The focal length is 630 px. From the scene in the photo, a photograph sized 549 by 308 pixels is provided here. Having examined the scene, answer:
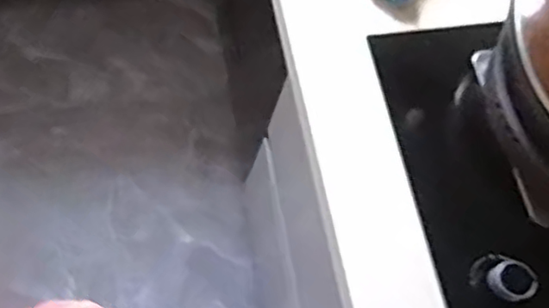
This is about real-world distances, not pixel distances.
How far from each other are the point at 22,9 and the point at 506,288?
4.763 feet

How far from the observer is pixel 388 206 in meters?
0.752

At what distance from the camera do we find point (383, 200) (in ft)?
2.476

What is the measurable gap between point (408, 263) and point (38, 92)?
1.288 meters

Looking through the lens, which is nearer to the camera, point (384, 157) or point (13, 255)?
point (384, 157)

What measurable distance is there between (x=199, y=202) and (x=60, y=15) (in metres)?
0.696

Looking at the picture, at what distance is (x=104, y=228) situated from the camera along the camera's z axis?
1.532m

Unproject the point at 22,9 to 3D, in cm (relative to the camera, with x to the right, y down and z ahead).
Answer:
(-71.4, -41.4, 167.1)

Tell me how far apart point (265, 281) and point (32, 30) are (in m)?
0.958

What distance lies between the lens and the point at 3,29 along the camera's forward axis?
5.451ft

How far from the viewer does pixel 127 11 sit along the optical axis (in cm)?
183.0

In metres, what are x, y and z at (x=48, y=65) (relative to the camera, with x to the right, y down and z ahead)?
(-0.648, -0.254, 1.712)

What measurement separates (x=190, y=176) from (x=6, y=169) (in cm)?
47.6

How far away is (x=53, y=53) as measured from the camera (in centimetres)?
172.2

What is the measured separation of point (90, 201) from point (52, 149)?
22.4cm

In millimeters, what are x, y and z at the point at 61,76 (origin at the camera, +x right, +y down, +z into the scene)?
(-610, -224, 1717)

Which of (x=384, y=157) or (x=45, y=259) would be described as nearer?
(x=384, y=157)

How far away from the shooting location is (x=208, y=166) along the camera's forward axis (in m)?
1.624

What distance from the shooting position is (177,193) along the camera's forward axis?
1.579 metres

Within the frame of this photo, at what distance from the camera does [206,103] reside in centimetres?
174.8
